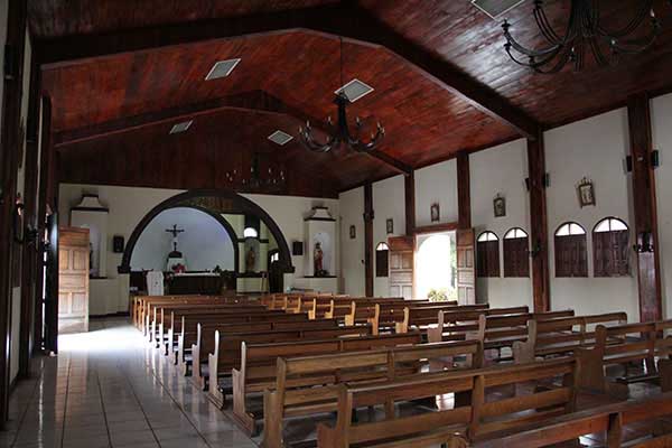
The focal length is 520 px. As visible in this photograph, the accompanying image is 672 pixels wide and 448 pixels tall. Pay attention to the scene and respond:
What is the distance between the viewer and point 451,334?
5996mm

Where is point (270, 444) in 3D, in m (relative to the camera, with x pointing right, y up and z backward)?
(-0.38, -1.28, -3.02)

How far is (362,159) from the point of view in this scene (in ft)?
44.1

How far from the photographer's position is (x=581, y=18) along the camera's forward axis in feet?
13.1

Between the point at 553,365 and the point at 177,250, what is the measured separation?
19.4 m

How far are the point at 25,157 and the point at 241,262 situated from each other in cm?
1319

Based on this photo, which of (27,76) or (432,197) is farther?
(432,197)

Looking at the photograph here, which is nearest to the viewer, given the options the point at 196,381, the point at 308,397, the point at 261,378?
the point at 308,397

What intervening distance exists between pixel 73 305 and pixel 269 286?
911 cm

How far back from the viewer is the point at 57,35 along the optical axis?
5.82 m

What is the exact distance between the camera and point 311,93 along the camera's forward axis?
34.8ft

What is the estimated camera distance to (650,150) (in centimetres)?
740

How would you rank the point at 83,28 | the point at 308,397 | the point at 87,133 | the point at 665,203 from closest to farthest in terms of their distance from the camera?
the point at 308,397 → the point at 83,28 → the point at 665,203 → the point at 87,133

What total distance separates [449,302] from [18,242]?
588 centimetres

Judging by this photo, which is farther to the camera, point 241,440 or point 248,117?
point 248,117

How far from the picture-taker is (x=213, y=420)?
12.7 ft

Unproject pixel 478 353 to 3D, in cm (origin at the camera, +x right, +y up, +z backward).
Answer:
(97, -87, -351)

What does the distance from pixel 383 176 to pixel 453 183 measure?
9.00 feet

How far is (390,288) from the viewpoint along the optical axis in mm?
12961

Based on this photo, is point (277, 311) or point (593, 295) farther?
point (593, 295)

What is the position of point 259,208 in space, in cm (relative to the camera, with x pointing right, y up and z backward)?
(-223, 44, -1509)

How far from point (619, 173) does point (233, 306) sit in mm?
6193

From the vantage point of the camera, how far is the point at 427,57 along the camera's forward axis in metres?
8.30
